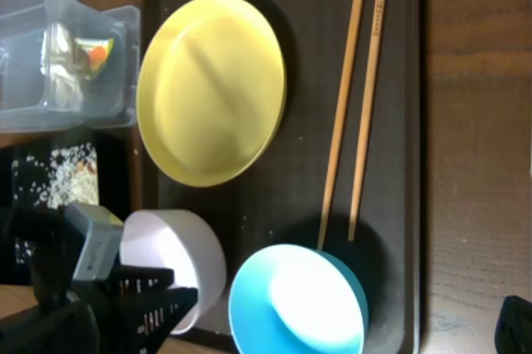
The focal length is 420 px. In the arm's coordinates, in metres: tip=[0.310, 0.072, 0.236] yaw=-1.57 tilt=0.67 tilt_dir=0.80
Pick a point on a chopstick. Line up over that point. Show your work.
Chopstick: at (366, 96)
Where the gripper would land: (453, 237)
Offset right in the image ~ -0.064 m
Offset up in the image ~ 0.111 m
Image right, in the arm's axes = (cos(yaw), sin(yaw)) = (cos(-1.57), sin(-1.57)) = (0.001, -1.000)
Image up, in the arm's axes = (-sin(yaw), cos(yaw)) = (1.000, 0.001)
Move = offset right * image right + offset up * image up = -0.064 * (0.001, -1.000) + 0.111 * (1.000, 0.001) = (0.111, 0.064) m
Target = tip + move = (0.310, 0.072) + (0.111, 0.064) = (0.421, 0.136) m
Distance to move = sqrt(0.111**2 + 0.064**2) = 0.128 m
Lined up before the move (within 0.02 m)? 0.128 >= 0.02, so no
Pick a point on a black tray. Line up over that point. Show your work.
Black tray: at (259, 210)
Where the gripper would land: (453, 237)
Offset right in the image ~ -0.170 m
Offset up in the image ~ 0.016 m
Image right, in the arm's axes = (cos(yaw), sin(yaw)) = (cos(-1.57), sin(-1.57)) = (0.001, -1.000)
Image up, in the arm's axes = (-sin(yaw), cos(yaw)) = (1.000, 0.001)
Move = offset right * image right + offset up * image up = -0.170 * (0.001, -1.000) + 0.016 * (1.000, 0.001) = (0.016, 0.170) m
Target = tip + move = (0.310, 0.072) + (0.016, 0.170) = (0.326, 0.242) m
Distance to move = sqrt(0.016**2 + 0.170**2) = 0.171 m
Lined up before the move (within 0.02 m)? 0.171 >= 0.02, so no
